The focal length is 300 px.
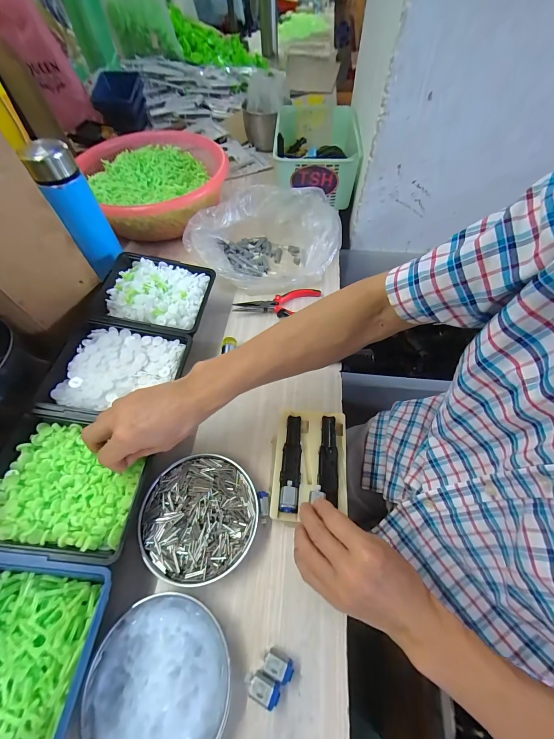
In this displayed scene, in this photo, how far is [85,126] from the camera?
2.889ft

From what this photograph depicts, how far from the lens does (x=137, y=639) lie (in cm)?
29.3

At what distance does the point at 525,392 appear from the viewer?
241 millimetres

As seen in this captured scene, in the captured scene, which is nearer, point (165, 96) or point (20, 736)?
point (20, 736)

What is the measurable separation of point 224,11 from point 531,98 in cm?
176.8

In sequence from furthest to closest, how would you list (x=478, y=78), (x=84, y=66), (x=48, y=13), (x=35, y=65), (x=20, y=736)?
(x=84, y=66) → (x=48, y=13) → (x=35, y=65) → (x=478, y=78) → (x=20, y=736)

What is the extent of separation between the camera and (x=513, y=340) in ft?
0.797

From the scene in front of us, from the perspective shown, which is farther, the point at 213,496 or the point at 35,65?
the point at 35,65

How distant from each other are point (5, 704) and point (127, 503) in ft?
0.552

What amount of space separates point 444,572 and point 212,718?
0.282m

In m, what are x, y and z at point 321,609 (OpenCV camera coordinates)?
(0.047, 0.255, 0.314)

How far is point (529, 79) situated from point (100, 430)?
31.58 inches

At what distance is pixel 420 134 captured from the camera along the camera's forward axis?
531 mm

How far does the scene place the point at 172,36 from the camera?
1237 mm

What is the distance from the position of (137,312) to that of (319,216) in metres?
0.383

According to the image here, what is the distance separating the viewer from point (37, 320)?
426 millimetres

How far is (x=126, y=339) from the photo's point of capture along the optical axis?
0.429 m

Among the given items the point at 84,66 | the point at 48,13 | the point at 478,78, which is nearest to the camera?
the point at 478,78

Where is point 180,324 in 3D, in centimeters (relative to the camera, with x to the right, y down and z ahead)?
(-14.8, -7.0, 45.5)

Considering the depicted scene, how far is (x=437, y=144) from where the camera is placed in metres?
0.546

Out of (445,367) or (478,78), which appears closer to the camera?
(478,78)

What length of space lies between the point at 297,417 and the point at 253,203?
0.408m

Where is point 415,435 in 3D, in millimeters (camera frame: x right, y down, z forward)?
(212, 101, 454)
